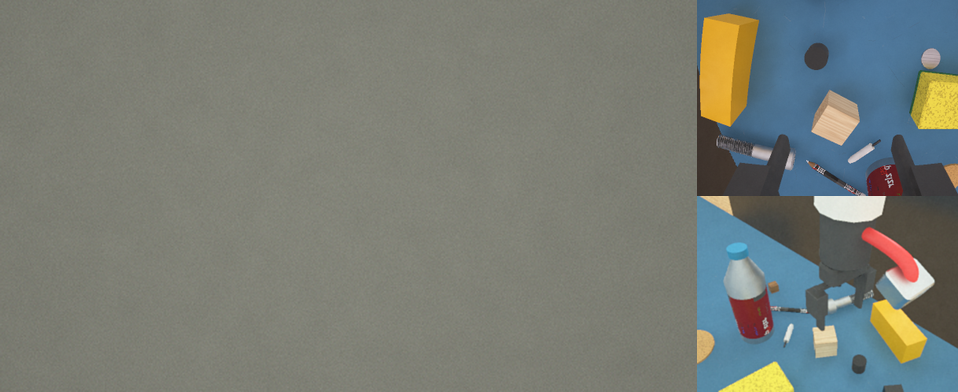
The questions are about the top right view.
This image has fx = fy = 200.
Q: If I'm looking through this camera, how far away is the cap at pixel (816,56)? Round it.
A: Around 20 centimeters.
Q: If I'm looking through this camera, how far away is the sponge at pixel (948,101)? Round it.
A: Around 19 centimeters.
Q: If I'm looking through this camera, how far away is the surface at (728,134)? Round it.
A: Around 28 centimeters.
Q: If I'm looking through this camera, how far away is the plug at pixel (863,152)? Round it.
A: Around 26 centimeters.
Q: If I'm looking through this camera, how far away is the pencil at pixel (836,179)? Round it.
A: Around 29 centimeters.
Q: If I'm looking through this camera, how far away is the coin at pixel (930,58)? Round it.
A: Around 21 centimeters.
